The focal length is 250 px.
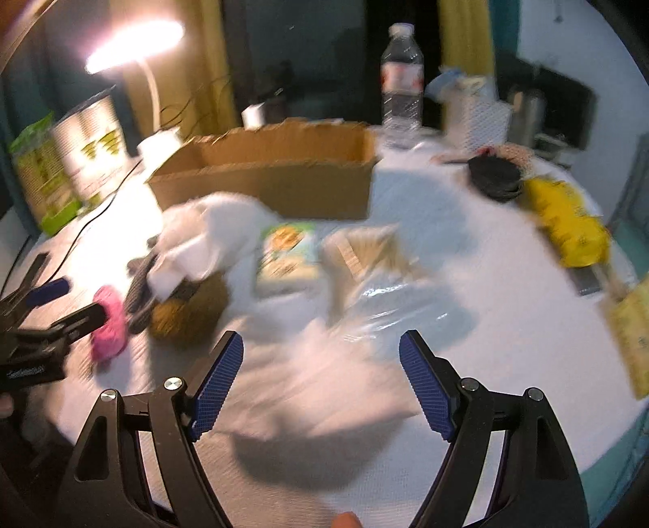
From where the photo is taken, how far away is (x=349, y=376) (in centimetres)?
14.3

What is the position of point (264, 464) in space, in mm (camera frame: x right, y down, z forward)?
(-31, 112, 105)

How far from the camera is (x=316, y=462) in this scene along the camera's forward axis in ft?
0.35

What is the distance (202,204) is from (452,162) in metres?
0.36

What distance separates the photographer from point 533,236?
21.2 cm

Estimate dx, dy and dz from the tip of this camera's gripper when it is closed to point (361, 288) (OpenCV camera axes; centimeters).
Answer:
(2.5, -2.2, 2.5)

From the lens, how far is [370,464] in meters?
0.10

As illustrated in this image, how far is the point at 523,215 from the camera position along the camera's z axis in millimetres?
238

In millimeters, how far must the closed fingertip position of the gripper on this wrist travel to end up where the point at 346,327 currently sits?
41

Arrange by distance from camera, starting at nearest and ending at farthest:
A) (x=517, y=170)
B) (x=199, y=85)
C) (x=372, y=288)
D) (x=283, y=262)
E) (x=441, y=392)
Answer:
(x=441, y=392), (x=372, y=288), (x=283, y=262), (x=517, y=170), (x=199, y=85)

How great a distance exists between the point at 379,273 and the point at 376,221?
0.10 m

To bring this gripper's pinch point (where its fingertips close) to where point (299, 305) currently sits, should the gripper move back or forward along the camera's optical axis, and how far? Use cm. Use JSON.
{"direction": "forward", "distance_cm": 3.9}

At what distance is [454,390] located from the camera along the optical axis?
0.07m

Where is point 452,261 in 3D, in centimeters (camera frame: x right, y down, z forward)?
(11.7, -0.4, 20.1)

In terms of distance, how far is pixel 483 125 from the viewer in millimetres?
316

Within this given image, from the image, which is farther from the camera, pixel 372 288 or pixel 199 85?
pixel 199 85

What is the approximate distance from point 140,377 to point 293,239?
167mm

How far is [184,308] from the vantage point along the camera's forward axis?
144 millimetres

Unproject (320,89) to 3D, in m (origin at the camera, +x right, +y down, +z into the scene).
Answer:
(0.001, -0.613, 0.719)

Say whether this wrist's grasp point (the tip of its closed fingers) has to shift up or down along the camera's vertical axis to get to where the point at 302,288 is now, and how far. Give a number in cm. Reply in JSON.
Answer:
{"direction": "up", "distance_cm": 2.0}

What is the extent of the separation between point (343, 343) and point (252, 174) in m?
0.16

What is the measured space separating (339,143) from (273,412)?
0.992 ft

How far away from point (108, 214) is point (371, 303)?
45.5 cm

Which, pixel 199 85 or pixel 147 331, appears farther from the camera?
pixel 199 85

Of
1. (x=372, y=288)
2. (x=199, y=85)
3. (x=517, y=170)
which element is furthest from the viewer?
(x=199, y=85)

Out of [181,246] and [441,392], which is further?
[181,246]

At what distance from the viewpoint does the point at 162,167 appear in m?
0.26
